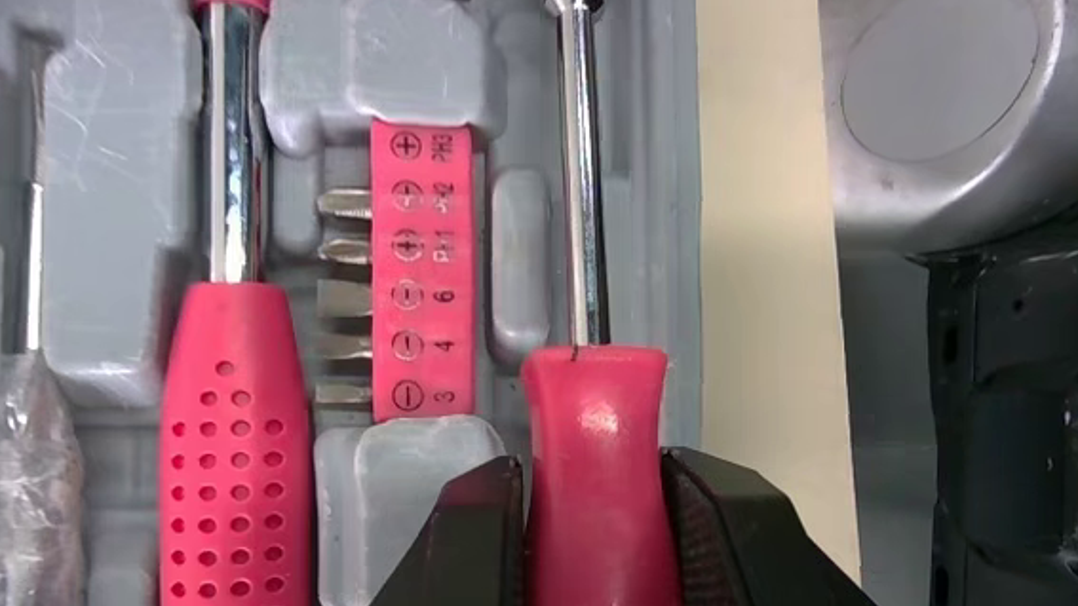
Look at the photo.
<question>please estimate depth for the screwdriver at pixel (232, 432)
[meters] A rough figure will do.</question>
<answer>Roughly 0.11 m from the viewpoint.</answer>
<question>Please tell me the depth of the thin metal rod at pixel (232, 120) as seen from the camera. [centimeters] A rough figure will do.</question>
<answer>12 cm from the camera.</answer>
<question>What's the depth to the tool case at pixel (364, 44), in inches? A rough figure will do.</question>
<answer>Close to 5 in.</answer>
